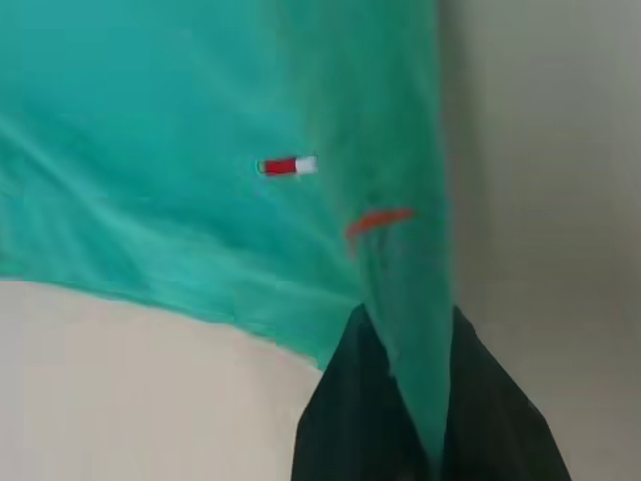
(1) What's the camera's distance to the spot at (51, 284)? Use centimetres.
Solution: I'd say 19.5 centimetres.
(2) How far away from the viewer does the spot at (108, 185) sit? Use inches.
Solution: Looks like 6.7 inches.
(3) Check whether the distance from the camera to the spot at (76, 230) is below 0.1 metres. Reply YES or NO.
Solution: NO
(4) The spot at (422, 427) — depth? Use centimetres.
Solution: Around 6.2 centimetres.
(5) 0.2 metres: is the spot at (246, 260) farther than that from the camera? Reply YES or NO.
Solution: NO
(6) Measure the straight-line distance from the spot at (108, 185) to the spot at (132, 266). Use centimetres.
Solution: 2.6 centimetres or so.
